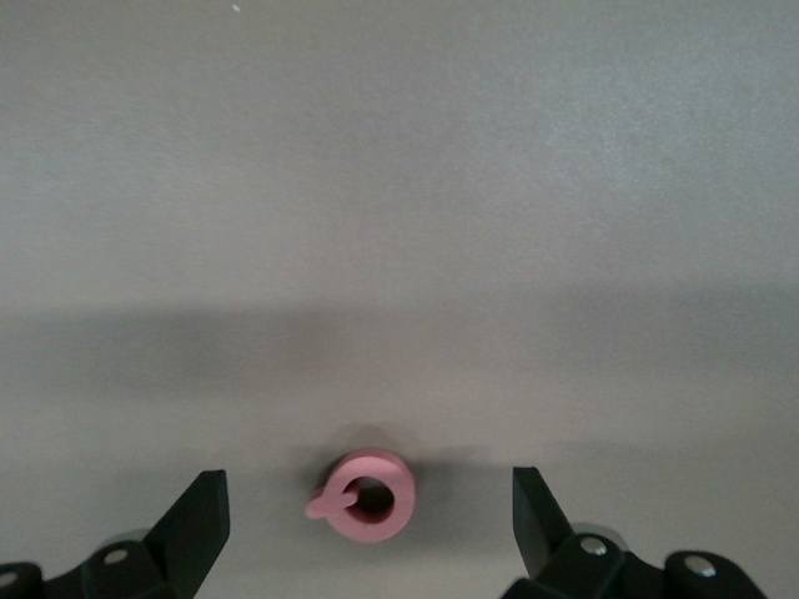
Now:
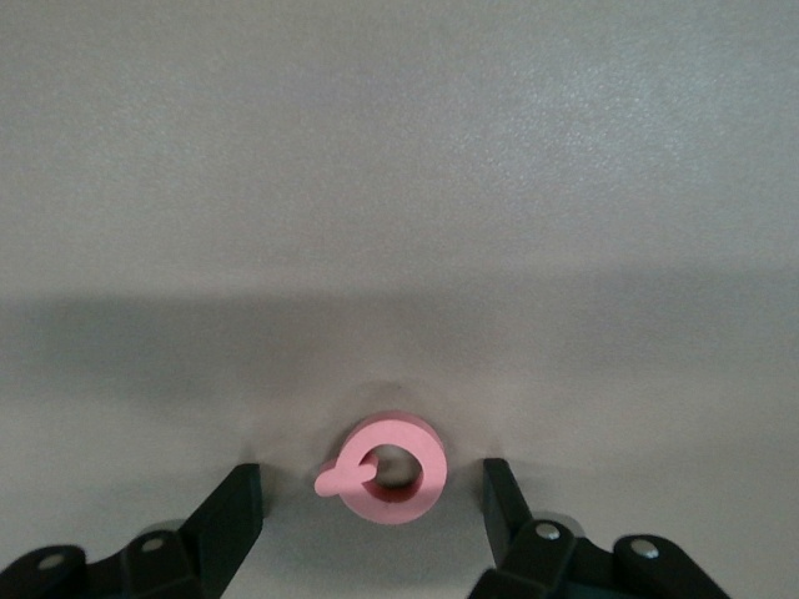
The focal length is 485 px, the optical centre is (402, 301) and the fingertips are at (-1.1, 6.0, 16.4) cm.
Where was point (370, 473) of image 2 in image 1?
[353, 498]
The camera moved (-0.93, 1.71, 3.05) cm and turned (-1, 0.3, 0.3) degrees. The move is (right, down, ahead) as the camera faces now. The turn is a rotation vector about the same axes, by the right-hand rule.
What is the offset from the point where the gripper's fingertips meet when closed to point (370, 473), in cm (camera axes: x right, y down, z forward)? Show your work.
In image 1: (353, 498)
Lens distortion: small, but the point shifts too little to triangulate reliably
Depth by eye ≈ 14.2 cm
Right of the camera = (x − centre x) × depth / focal length = (370 − 402) × 14.2 / 485 = -0.9 cm
Down from the camera = (y − centre y) × depth / focal length = (473 − 301) × 14.2 / 485 = 5.0 cm
Offset = (right, down, depth) − fingertips = (-0.9, 5.0, 14.2) − (-1.1, 6.0, 16.4) = (0.2, -1.0, -2.2) cm
Between the fingers? maybe
